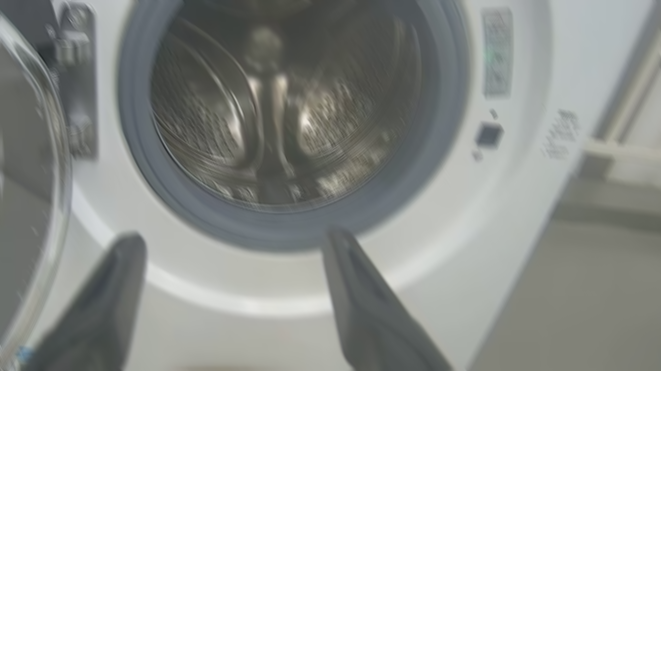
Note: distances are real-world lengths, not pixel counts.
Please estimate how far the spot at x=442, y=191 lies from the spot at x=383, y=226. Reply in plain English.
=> Straight line: 69 millimetres.
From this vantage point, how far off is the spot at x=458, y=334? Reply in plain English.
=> 582 millimetres.
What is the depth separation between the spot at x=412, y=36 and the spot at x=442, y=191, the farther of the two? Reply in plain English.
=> It's 74 millimetres deeper.
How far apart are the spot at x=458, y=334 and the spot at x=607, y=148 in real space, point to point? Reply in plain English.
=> About 997 millimetres.
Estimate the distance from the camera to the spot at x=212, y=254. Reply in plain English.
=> About 473 millimetres from the camera.
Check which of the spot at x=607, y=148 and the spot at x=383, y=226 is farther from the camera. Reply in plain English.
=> I think the spot at x=607, y=148.
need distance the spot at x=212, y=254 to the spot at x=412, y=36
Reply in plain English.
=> 291 millimetres or so.
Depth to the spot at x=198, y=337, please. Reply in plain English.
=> It's 504 millimetres away.
